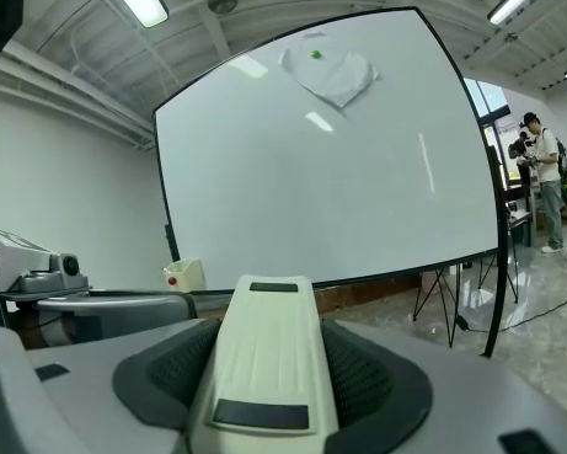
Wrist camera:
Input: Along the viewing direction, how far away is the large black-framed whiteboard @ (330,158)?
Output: About 53.0 cm.
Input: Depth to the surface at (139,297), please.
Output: About 10.3 cm.
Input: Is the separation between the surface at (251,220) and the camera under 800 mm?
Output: Yes.
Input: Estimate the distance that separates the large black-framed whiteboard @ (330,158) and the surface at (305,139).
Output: About 9.6 cm.
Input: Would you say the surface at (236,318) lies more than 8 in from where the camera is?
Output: No.
